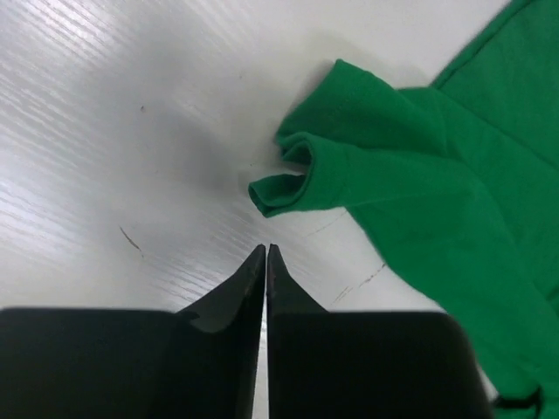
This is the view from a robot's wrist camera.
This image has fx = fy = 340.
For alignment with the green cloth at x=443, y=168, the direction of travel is right.
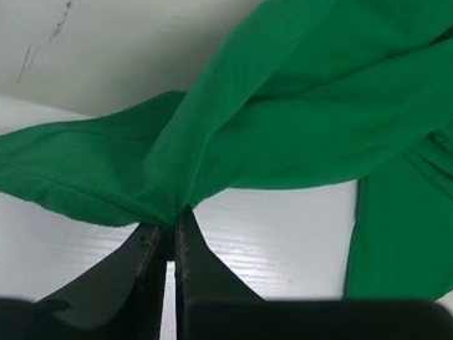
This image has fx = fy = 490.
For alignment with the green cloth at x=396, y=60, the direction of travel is right.
